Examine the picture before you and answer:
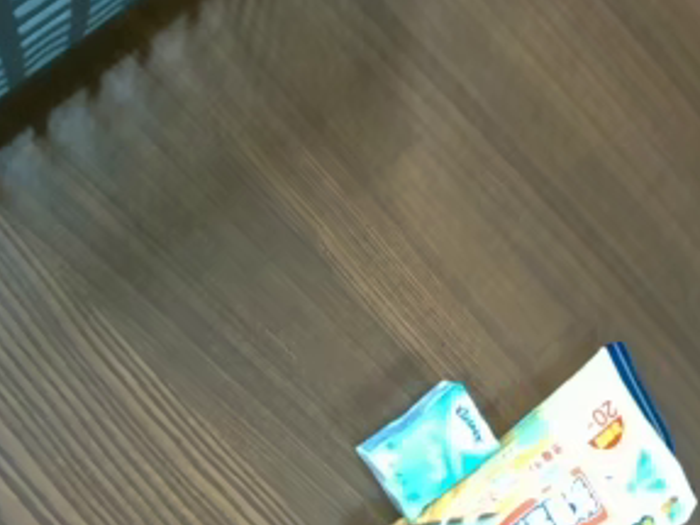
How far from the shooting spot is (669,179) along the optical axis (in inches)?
22.31

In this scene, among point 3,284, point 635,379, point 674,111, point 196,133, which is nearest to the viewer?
point 3,284

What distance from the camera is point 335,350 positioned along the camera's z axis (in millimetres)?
492

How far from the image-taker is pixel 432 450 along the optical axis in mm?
472

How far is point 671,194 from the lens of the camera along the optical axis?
567 mm

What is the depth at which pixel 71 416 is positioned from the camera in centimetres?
44.7

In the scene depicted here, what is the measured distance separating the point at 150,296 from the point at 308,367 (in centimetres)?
10.4

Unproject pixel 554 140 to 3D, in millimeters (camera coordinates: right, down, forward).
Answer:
(141, -83, 543)

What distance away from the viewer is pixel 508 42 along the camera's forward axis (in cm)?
53.8

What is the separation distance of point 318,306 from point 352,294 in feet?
0.076

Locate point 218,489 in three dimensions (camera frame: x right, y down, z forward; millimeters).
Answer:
(-78, 134, 467)

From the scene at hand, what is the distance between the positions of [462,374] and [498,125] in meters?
0.168

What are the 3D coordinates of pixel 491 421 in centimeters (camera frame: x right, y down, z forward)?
(9.3, 10.4, 51.8)

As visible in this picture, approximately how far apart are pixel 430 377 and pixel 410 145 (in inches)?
5.90

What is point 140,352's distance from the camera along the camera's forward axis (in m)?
0.460

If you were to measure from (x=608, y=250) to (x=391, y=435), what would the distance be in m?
0.207

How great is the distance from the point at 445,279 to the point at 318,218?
9.2 cm

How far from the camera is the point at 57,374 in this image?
44.6 centimetres

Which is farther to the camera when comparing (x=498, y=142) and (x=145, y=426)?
(x=498, y=142)

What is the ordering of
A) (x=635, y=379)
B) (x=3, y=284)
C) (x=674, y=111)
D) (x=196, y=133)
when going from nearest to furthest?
1. (x=3, y=284)
2. (x=196, y=133)
3. (x=635, y=379)
4. (x=674, y=111)

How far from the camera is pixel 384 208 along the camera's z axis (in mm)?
506

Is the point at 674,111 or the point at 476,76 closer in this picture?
the point at 476,76
